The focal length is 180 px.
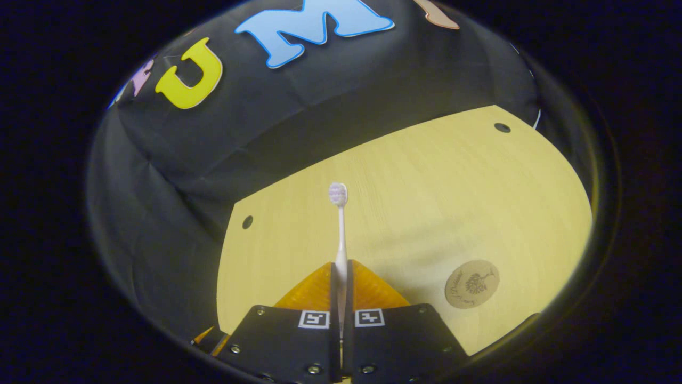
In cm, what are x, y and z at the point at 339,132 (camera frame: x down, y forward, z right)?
(-26.4, 49.3, 1.1)

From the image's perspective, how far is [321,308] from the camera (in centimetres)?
8.7

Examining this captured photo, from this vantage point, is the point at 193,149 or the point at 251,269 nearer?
the point at 251,269

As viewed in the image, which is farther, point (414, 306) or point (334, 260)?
point (334, 260)

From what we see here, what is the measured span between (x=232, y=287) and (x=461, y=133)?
83.8 centimetres

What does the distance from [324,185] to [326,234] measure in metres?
0.176

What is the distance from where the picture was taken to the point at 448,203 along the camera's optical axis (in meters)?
0.277

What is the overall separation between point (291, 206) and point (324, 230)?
16.8 cm

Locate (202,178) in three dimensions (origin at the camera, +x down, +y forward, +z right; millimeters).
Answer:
(-148, 599, -588)

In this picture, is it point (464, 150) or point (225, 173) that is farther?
point (225, 173)

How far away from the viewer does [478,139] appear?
1.021 feet

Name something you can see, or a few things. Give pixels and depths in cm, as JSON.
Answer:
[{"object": "worktop", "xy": [426, 186], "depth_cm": 32.1}, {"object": "coaster", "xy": [472, 284], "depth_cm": 17.7}]

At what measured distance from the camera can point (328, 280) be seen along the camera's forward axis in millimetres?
121

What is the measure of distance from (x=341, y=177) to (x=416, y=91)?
1.207 feet

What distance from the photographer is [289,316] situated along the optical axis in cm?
7.1

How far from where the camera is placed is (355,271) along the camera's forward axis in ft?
0.432

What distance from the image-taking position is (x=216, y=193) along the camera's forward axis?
0.677 meters

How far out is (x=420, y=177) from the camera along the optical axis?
1.124 feet
